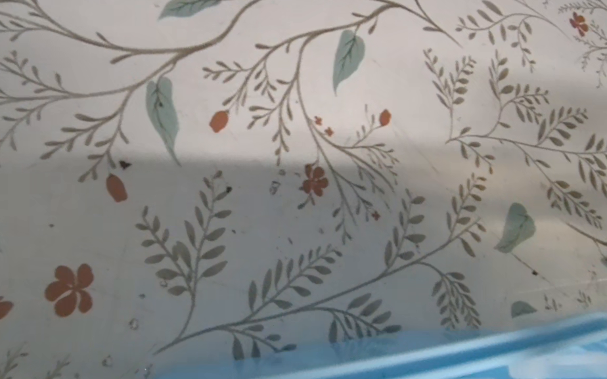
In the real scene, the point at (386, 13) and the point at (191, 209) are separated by 142 millimetres, point to point.
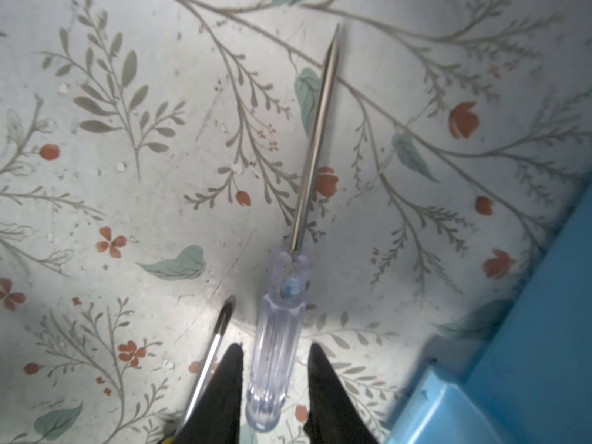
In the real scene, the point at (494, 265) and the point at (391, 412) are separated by 78 millimetres, point to point.
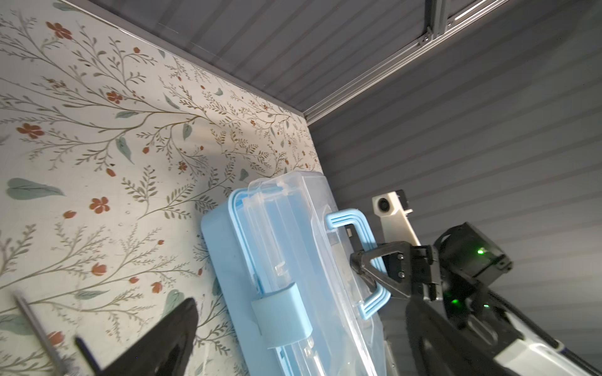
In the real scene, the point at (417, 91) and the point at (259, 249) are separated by 675 millimetres, point to point.
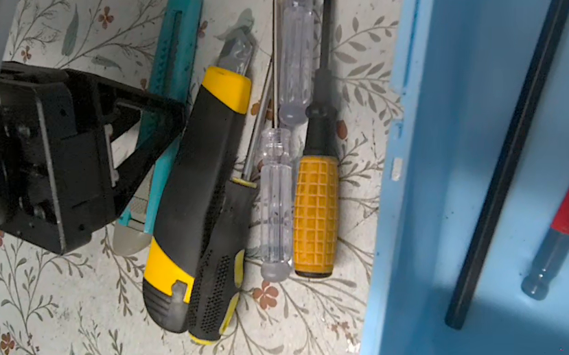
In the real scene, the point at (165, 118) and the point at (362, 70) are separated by 113 millimetres, point to point.
